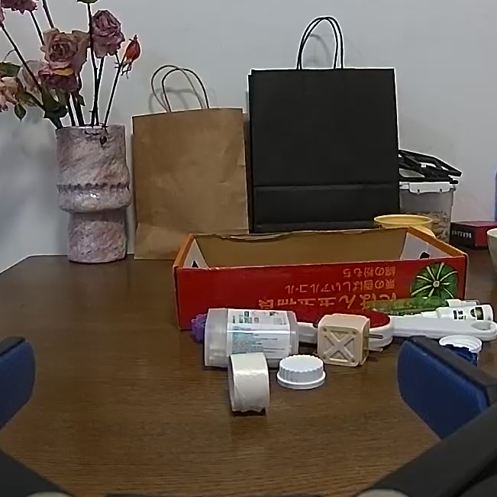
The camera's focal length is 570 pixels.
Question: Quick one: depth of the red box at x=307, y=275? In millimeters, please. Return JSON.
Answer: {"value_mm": 604}

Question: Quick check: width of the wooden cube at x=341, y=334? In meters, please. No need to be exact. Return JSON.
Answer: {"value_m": 0.05}

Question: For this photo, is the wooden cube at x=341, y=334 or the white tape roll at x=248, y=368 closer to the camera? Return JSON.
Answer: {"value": "white tape roll"}

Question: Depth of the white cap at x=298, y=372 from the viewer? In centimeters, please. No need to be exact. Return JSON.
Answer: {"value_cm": 46}

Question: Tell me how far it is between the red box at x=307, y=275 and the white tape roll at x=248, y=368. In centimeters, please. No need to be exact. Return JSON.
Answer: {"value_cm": 21}

